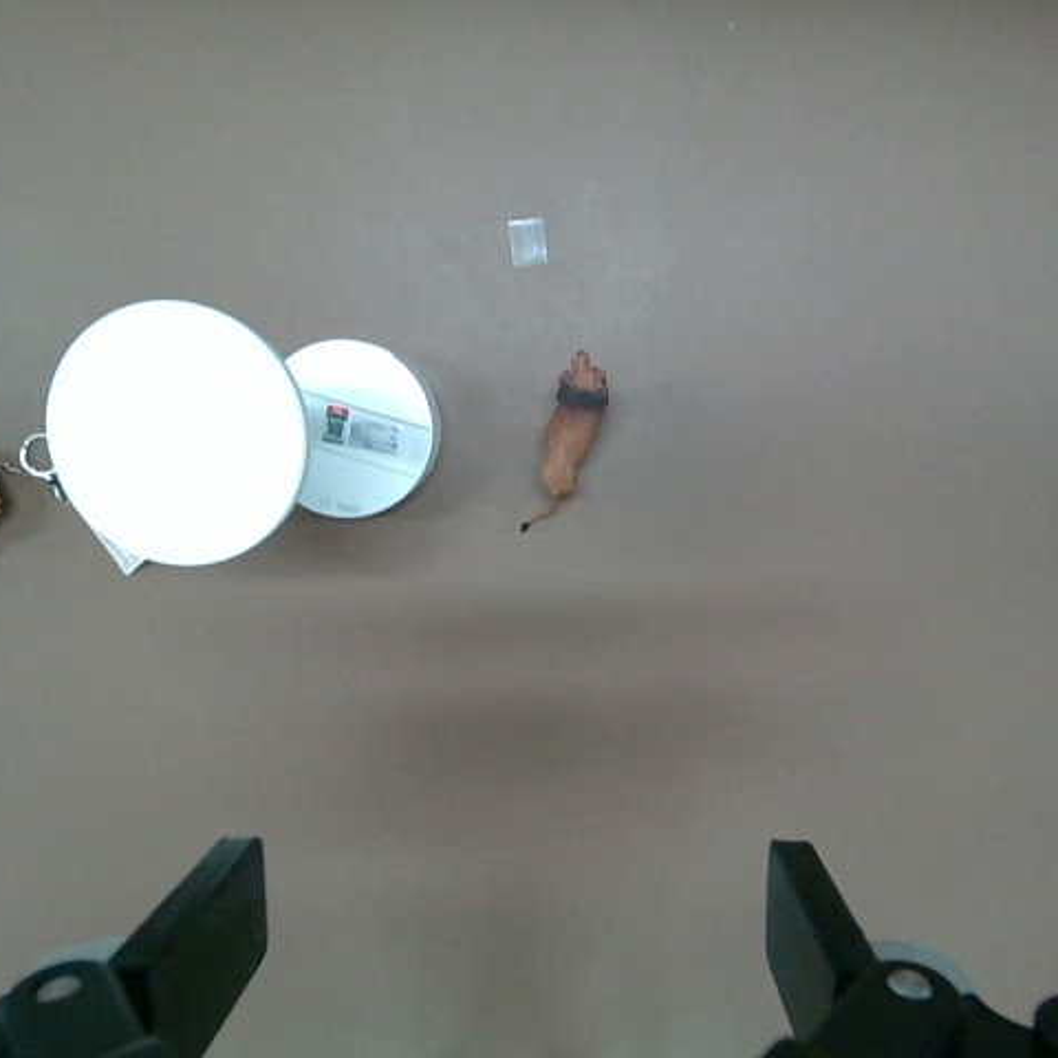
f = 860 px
the white round disc at (177, 435) breadth:
11 cm
